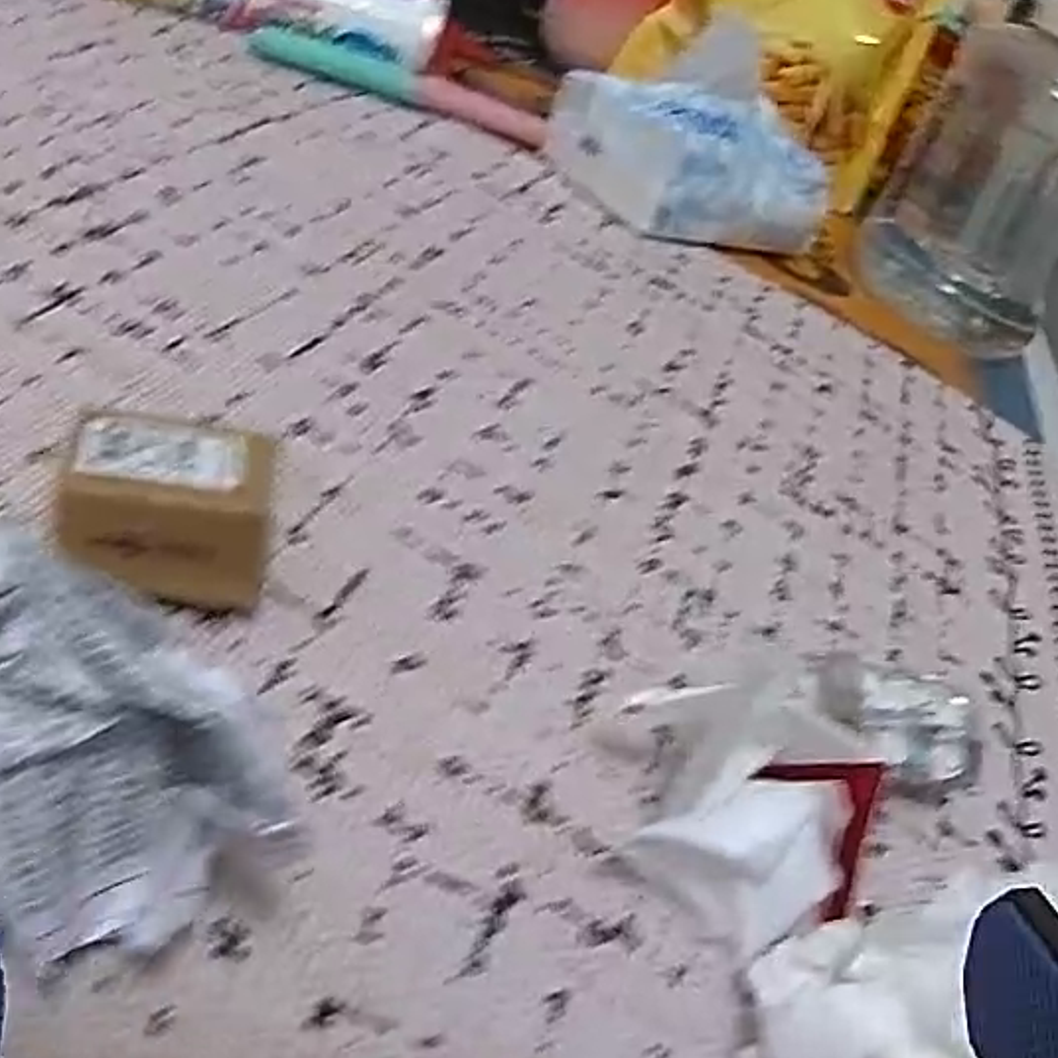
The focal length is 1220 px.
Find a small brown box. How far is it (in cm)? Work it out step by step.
Location: (154, 502)
Endpoints: (55, 492), (269, 525)
Span in the image = sqrt((269 - 55)**2 + (525 - 492)**2) = 217 px
Actual span ~ 4.5 cm
Depth = focal length * actual span / span in the image = 1220 * 4.5 / 217 = 25.3 cm
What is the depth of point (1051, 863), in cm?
31.1
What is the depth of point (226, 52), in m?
0.562
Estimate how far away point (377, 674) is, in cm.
26.9
